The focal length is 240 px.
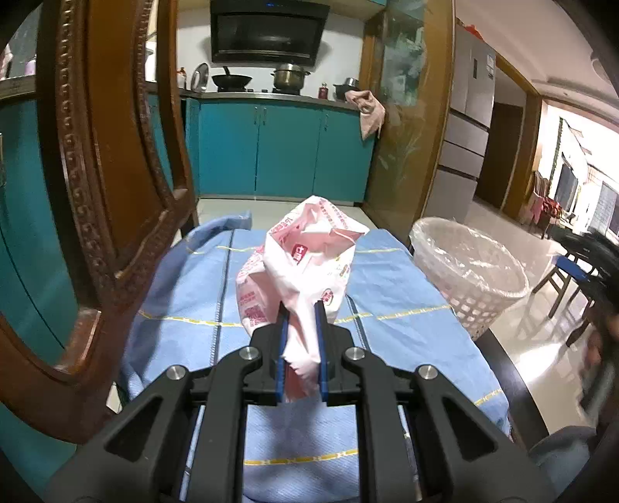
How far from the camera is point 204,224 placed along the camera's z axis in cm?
39.6

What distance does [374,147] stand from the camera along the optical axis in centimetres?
162.2

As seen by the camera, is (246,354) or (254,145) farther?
(254,145)

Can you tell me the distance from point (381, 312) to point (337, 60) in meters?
2.193

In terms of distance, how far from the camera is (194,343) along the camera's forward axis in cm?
22.6

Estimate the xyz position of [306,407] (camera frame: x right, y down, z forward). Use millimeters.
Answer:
(6, 140, 180)

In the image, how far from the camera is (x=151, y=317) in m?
0.238

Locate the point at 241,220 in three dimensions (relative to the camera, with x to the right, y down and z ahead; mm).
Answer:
(-120, -61, 478)

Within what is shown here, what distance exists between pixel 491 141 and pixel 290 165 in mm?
3884

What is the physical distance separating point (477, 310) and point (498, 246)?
0.760 feet

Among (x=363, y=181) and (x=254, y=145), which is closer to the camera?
(x=254, y=145)

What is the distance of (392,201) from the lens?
55.27 inches

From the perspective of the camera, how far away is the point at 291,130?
147.2 cm

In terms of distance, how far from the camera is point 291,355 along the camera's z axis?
3.26 inches

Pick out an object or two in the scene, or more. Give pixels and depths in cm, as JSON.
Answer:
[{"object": "white basket", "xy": [470, 271], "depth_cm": 29.2}, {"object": "blue cloth", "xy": [394, 286], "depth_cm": 33.8}, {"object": "pink bag", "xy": [305, 263], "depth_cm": 12.9}]

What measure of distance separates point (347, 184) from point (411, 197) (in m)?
0.633

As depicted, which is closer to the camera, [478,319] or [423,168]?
[478,319]

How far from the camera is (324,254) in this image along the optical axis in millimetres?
140
